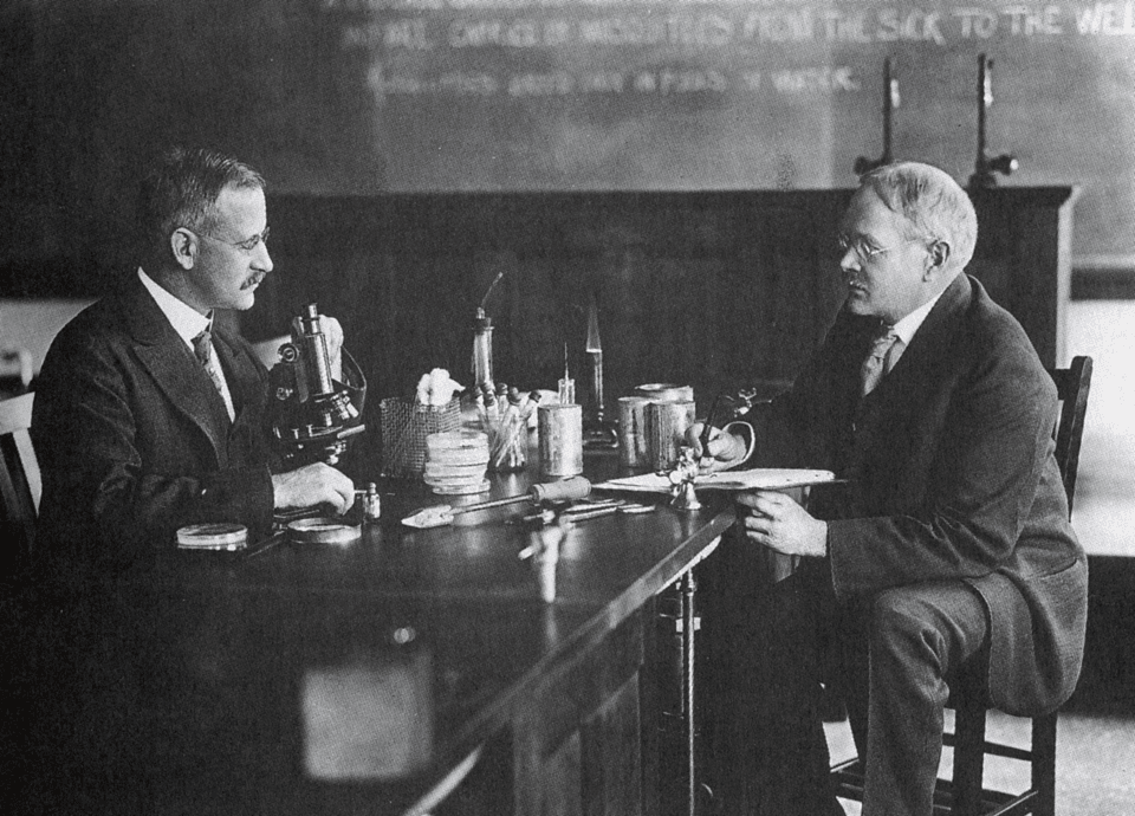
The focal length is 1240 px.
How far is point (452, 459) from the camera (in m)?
2.164
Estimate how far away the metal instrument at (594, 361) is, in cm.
280.5
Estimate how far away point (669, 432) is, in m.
2.354
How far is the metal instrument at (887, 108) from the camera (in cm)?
394.1
